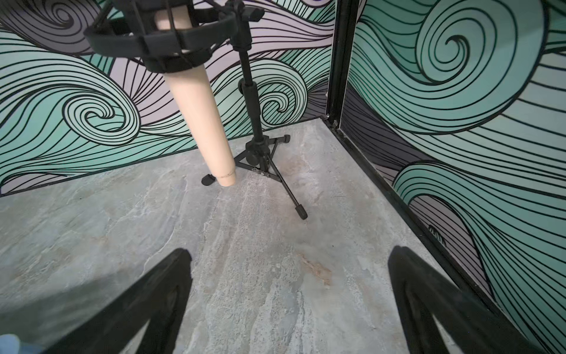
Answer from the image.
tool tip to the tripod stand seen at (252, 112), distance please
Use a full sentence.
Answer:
The tripod stand seen at (252, 112) lies roughly 0.24 m from the fingertips.
